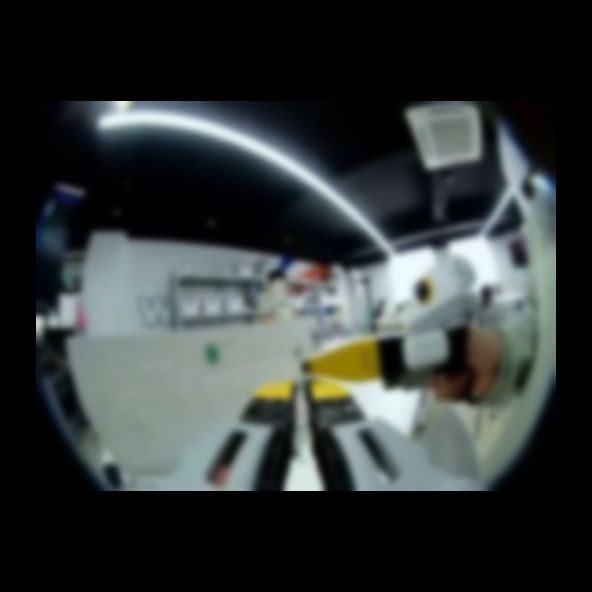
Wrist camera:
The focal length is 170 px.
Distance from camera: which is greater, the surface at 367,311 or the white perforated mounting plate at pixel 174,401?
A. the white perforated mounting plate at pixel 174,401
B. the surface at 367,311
B
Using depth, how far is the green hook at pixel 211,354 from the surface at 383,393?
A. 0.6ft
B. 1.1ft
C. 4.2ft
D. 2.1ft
D
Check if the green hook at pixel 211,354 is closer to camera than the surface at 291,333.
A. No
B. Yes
B
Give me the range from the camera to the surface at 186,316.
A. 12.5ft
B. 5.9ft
B
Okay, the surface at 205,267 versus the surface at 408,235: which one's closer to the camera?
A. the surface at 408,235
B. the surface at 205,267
B
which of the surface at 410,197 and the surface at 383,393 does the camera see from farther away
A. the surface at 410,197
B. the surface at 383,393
A
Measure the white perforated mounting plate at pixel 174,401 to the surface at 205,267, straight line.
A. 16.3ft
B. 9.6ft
B
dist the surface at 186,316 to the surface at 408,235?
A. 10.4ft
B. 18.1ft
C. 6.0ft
B
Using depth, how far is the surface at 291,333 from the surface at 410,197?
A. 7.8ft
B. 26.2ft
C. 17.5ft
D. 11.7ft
D
